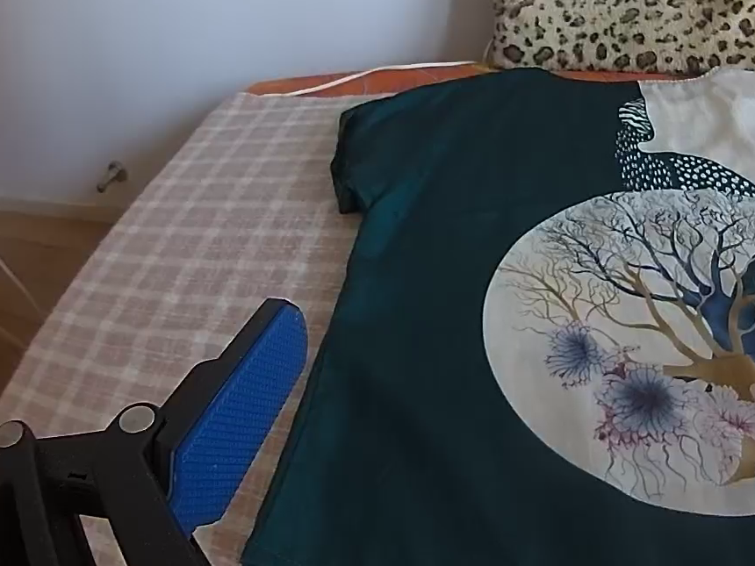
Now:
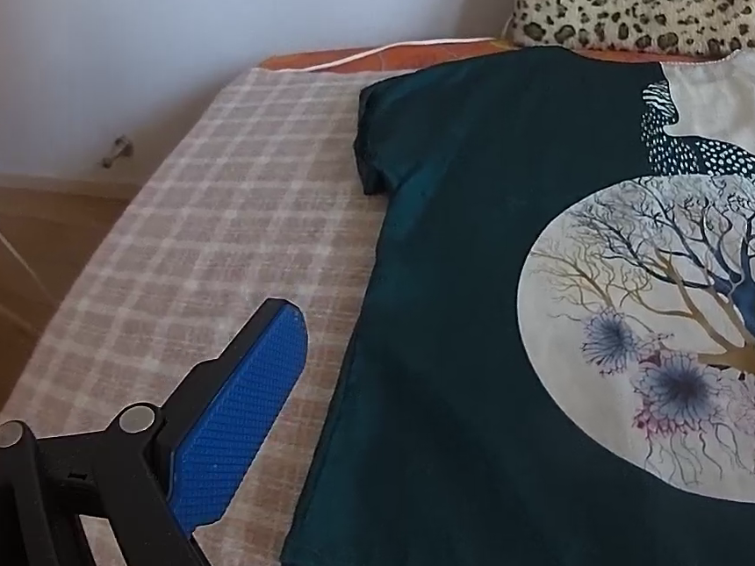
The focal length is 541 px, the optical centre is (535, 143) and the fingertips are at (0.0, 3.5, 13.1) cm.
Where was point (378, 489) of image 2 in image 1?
[339, 496]
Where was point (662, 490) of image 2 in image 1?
[623, 502]
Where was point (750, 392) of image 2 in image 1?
[717, 404]
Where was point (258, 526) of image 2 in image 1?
[224, 529]
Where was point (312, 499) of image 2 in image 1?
[274, 505]
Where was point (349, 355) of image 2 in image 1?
[317, 367]
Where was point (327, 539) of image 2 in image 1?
[288, 543]
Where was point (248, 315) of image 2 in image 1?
[239, 321]
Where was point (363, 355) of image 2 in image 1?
[330, 367]
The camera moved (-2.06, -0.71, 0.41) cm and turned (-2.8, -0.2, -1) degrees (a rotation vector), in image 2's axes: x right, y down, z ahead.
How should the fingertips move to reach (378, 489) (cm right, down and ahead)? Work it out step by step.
In image 1: (339, 496)
Lens distortion: too large to triangulate
Depth by eye ≈ 20.4 cm
Right of the camera ≈ -7.2 cm
Down from the camera ≈ 15.9 cm
From the fingertips = (right, down, depth) − fingertips = (-7.2, 15.9, 20.4) − (0.0, 3.5, 13.1) = (-7.2, 12.4, 7.3) cm
Between the fingers? no
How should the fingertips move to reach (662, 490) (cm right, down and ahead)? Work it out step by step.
In image 1: (623, 502)
Lens distortion: too large to triangulate
Depth by eye ≈ 20.6 cm
Right of the camera ≈ 5.8 cm
Down from the camera ≈ 15.9 cm
From the fingertips = (right, down, depth) − fingertips = (5.8, 15.9, 20.6) − (0.0, 3.5, 13.1) = (5.8, 12.4, 7.5) cm
Between the fingers? no
